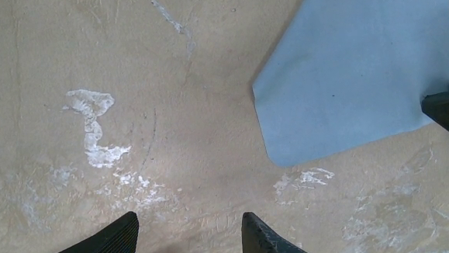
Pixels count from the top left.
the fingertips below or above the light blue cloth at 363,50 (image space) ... below
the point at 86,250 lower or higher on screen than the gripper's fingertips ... lower
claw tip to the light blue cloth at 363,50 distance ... 17 centimetres
